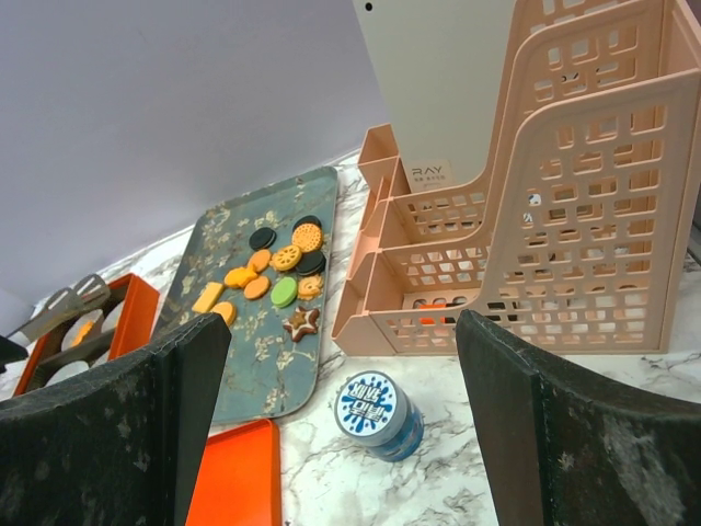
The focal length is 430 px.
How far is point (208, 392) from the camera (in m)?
0.131
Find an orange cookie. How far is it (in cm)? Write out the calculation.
Pixel: (288, 256)
Edge pixels: (275, 269), (298, 246)
Size in pixels = sqrt((298 - 275)**2 + (269 - 246)**2) = 33 px
Actual size ~ 4.6 cm
Distance from the camera = focal length * actual size / size in pixels = 430 * 4.6 / 33 = 59.9 cm
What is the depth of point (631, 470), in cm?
5.6
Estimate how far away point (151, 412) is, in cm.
9.6
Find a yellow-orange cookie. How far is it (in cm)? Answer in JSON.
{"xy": [308, 236], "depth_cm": 64.4}
